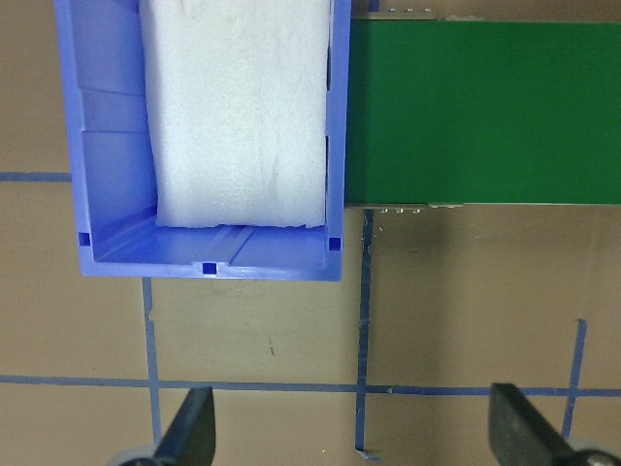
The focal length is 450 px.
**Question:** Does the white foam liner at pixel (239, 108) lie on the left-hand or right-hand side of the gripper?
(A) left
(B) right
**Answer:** (A)

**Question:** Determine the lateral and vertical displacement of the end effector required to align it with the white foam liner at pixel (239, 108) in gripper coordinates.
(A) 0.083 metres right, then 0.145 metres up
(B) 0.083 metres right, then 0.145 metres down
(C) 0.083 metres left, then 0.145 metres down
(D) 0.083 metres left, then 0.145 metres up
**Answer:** (D)

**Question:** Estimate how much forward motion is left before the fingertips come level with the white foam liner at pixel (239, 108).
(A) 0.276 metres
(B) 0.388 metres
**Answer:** (A)

